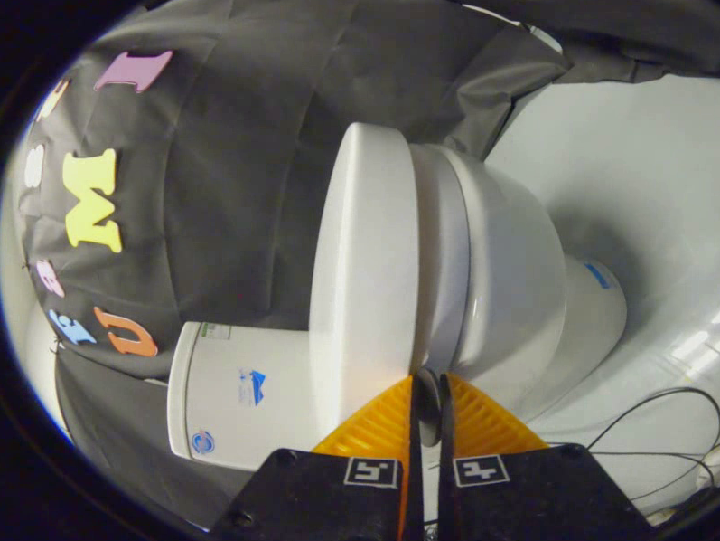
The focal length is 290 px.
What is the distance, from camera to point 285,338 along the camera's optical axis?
1.950 ft

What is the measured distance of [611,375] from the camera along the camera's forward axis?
0.299 metres

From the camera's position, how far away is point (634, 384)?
25.0 cm

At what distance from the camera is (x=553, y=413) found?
0.380 m

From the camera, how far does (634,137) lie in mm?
292

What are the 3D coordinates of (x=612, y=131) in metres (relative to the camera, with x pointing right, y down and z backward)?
(0.477, -0.327, -0.346)

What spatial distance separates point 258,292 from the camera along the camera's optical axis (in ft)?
3.529

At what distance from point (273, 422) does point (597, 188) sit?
30.23 inches

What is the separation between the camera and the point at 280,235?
0.960m

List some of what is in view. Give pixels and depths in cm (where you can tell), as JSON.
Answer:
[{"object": "glossy white floor", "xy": [705, 231]}, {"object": "seat ring", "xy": [443, 258]}, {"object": "bowl", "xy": [515, 285]}, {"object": "tank", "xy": [235, 393], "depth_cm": 44.7}, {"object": "black cloth wall", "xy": [253, 158], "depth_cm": 77.6}]

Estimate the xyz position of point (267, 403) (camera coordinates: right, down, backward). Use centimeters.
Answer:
(-18.1, 26.6, -45.3)

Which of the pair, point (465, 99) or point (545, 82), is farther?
point (465, 99)

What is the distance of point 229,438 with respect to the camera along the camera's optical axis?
1.195ft

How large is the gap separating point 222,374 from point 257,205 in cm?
60.4

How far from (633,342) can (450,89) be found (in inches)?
34.37

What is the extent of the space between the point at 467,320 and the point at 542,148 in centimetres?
68.4

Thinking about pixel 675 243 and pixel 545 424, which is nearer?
pixel 675 243
